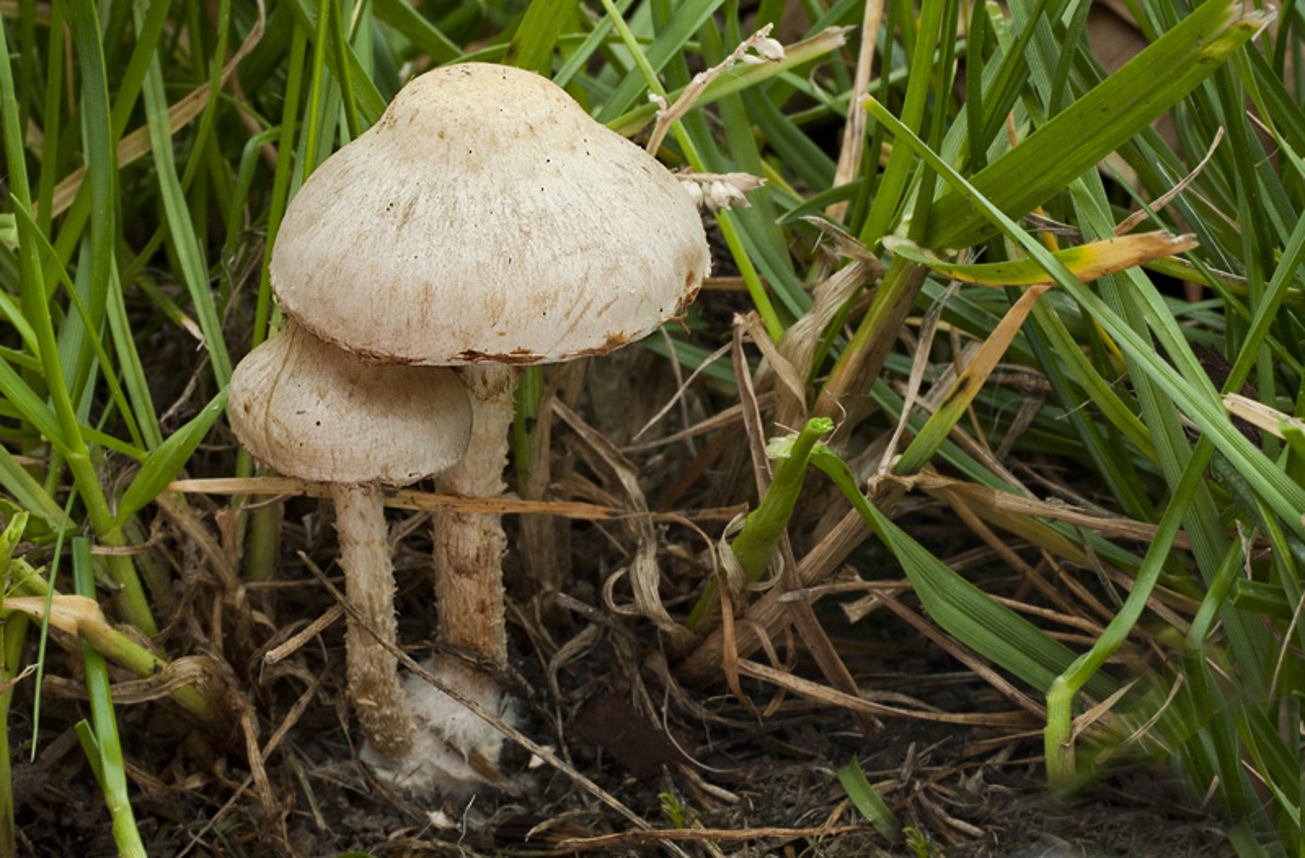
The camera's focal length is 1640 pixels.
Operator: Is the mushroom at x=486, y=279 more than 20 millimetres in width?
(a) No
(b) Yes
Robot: b
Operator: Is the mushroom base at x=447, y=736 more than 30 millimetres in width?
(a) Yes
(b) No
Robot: b
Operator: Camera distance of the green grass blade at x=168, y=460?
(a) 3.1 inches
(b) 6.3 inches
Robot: b
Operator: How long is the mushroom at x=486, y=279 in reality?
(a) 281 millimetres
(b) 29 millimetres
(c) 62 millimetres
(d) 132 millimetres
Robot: c
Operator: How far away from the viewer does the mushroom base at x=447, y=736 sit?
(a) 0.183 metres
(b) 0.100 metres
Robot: a
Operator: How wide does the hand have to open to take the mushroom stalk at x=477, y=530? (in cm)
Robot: 0.7 centimetres.
